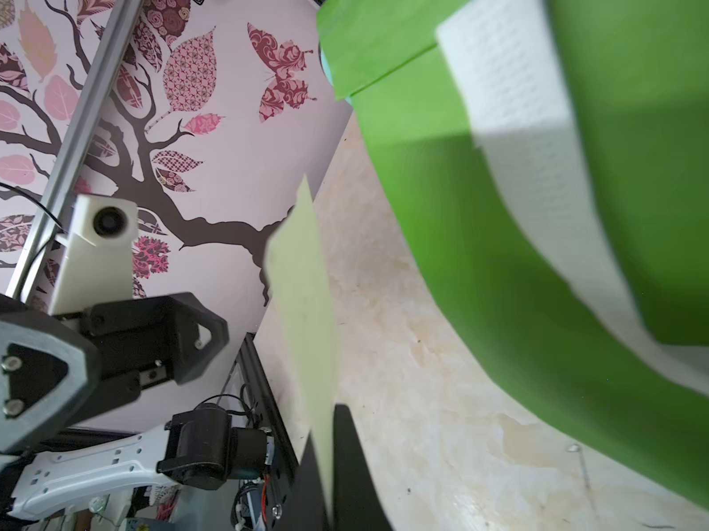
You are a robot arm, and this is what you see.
<question>What distance separates the spot at pixel (598,245) from the bag near (656,137) in inches? Leave out the unit.</question>
<answer>1.2</answer>
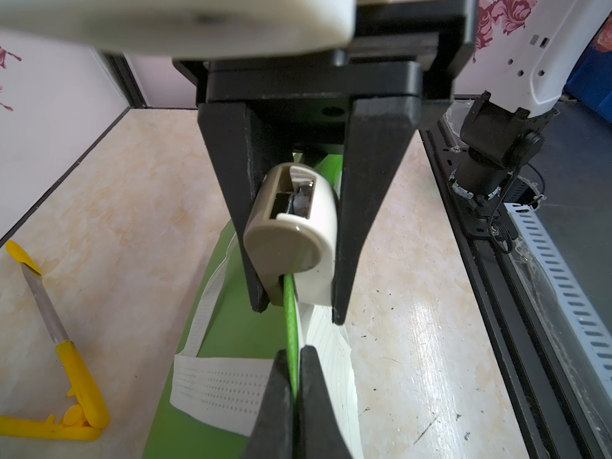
<question>What distance separates the spot at pixel (489,89) from the beige-and-cream stapler near (291,234) in inches? Leave out the unit.</question>
<answer>15.4</answer>
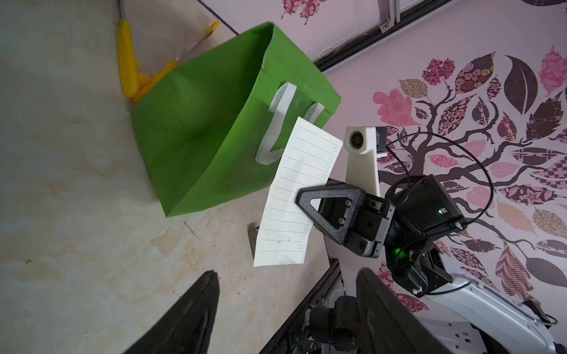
<question>What distance separates the white handle near (276,128) from the spot at pixel (63,194) in inches? Leave out the unit.</question>
<answer>9.2</answer>
